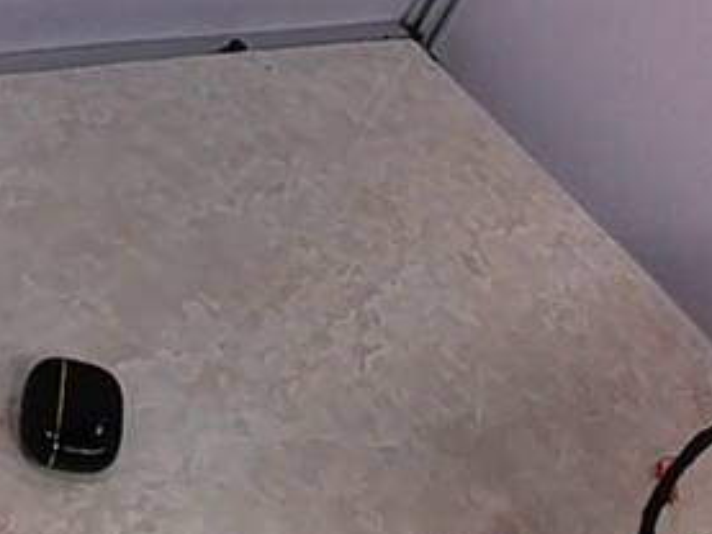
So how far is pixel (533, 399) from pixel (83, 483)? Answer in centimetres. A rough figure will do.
29 cm
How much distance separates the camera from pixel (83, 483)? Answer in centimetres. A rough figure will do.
38 cm
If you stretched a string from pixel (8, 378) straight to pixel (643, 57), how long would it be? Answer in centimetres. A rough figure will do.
60 cm
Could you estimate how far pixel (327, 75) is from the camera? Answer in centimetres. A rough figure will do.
71 cm
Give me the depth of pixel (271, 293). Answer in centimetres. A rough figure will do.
51 cm
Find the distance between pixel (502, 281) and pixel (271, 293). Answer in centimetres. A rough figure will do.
19 cm
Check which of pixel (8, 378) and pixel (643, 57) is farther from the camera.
pixel (643, 57)
